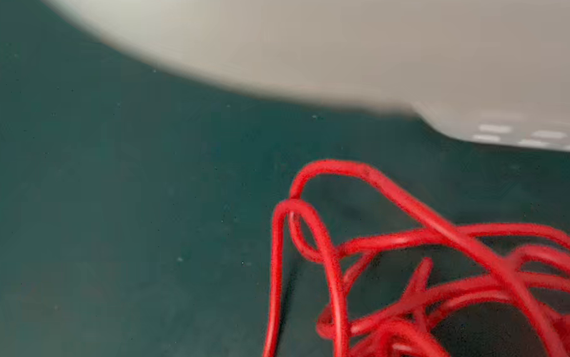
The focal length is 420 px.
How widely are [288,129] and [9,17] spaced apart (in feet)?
0.429

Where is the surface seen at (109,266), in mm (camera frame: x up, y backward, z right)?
(-26, -141, -54)

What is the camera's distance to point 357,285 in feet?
0.379

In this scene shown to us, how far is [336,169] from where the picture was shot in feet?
0.391

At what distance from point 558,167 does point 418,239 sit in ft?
0.143

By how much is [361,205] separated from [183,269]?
0.057 m

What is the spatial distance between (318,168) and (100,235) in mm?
75

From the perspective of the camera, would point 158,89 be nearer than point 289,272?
No

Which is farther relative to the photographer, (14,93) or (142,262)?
(14,93)

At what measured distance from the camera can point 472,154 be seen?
0.115 m

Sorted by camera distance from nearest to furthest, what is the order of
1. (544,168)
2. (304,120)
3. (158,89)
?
(544,168), (304,120), (158,89)

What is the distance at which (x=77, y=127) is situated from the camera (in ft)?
0.526

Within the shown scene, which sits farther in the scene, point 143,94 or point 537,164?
point 143,94

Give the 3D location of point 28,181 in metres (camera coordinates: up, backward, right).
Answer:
(-0.001, -0.160, -0.088)

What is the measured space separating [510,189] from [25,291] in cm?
15.3

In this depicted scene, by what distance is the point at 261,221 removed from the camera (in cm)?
12.9

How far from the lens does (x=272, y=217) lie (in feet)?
0.419

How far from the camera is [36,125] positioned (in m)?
0.166

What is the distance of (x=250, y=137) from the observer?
0.139 m

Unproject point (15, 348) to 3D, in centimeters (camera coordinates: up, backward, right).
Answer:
(-5.0, -14.3, -8.2)

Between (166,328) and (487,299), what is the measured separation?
0.300ft

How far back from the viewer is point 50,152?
0.528 feet

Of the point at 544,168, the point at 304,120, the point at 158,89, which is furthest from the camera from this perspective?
the point at 158,89
